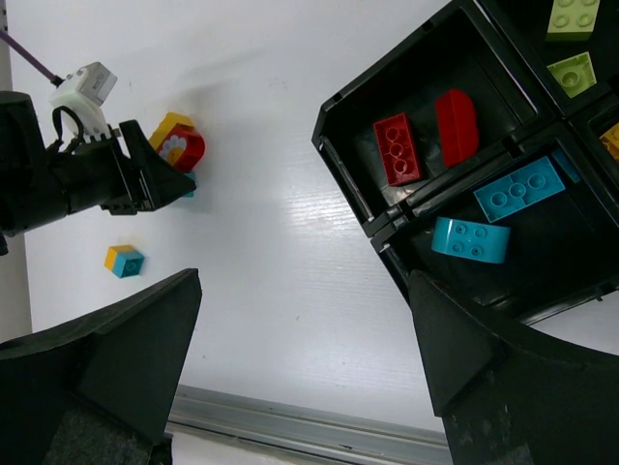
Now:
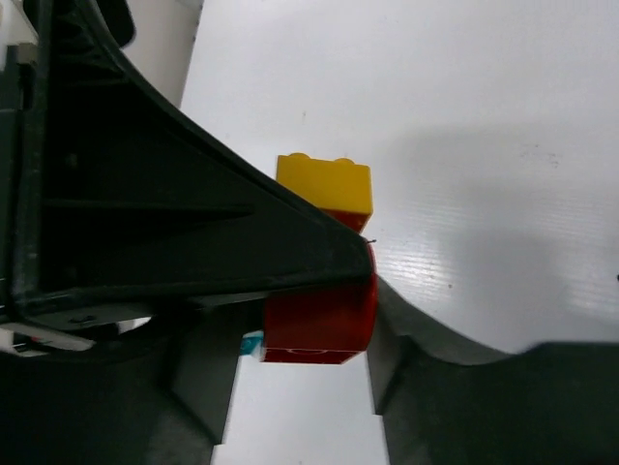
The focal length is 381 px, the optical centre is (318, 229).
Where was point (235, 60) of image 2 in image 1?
[56, 44]
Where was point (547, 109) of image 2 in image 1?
[276, 56]
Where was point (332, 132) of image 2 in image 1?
[154, 93]
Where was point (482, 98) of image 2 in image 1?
[242, 54]
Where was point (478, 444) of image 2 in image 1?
on the gripper
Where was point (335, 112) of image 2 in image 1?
[153, 78]
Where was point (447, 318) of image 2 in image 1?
[252, 196]
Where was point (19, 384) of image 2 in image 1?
on the gripper
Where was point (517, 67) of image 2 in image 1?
[257, 31]
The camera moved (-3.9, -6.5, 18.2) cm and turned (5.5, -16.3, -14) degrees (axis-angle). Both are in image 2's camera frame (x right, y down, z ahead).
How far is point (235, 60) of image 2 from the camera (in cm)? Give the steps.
Same point in image 1: (56, 44)
Lens distortion: small
With the camera's turn undone = (56, 44) rotated by (-5.5, 16.3, 14) degrees = (237, 69)
Shift in y = 69 - 60 = 9 px, too small to triangulate
Depth ≈ 54.2 cm
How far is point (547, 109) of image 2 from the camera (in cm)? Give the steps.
Same point in image 1: (276, 56)
Lens distortion: small
With the camera's turn undone = (276, 56) rotated by (-5.5, 16.3, 14) degrees = (422, 103)
Shift in x = 422 - 547 = -125 px
Pixels from centre = 422 - 318 = 104 px
Depth = (focal length · move right - pixels from centre · move ahead) / shift = (381 · (-3.9) - 104 · 18.2) / (-125) = (-1485.9 - 1892.8) / (-125) = -3378.7 / (-125) = 27.0 cm
